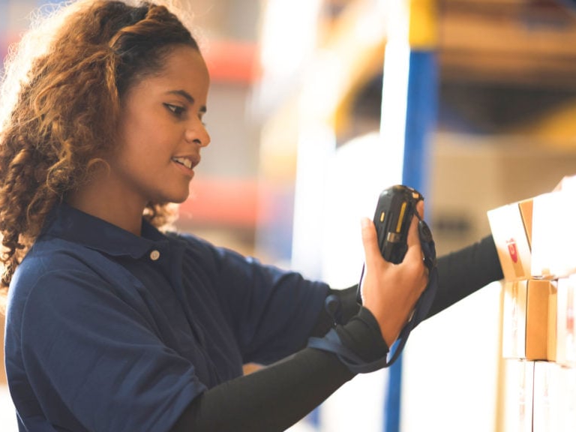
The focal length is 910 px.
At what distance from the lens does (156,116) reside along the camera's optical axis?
166 cm

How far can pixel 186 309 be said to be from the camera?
169cm

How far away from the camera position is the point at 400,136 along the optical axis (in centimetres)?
277

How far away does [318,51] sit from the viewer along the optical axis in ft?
15.6

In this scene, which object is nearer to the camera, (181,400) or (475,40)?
(181,400)

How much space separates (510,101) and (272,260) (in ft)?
13.9

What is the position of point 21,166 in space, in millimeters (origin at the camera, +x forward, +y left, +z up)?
(1709, 499, 92)

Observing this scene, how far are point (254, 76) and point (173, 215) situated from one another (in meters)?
13.2

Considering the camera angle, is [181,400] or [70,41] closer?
[181,400]

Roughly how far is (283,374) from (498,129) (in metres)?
4.95

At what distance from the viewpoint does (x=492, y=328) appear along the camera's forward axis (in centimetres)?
211

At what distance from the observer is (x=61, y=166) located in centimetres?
164

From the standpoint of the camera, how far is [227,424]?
1.34m

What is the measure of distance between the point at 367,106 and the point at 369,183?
2.11 metres

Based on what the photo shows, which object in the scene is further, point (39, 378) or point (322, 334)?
point (322, 334)

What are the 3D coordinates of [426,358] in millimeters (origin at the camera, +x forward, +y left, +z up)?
(2865, -434, -448)

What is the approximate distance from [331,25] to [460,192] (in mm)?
1236

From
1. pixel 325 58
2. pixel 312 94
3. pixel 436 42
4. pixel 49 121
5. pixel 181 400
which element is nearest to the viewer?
pixel 181 400

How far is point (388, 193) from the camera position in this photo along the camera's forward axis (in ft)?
4.91

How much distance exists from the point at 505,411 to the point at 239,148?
14980mm

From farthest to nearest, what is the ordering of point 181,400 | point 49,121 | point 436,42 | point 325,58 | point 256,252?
1. point 256,252
2. point 325,58
3. point 436,42
4. point 49,121
5. point 181,400

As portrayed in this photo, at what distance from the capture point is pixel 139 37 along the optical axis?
5.69ft

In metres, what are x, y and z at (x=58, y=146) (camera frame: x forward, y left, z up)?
(1.68, 0.42, 0.13)
